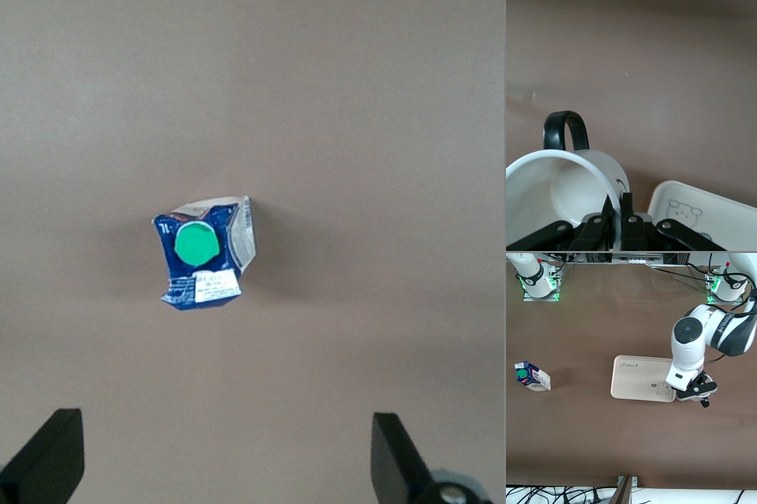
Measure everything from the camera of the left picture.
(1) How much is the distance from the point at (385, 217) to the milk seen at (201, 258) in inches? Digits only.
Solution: 10.6
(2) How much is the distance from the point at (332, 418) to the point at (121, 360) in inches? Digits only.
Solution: 10.5
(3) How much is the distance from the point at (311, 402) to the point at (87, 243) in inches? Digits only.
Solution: 13.0
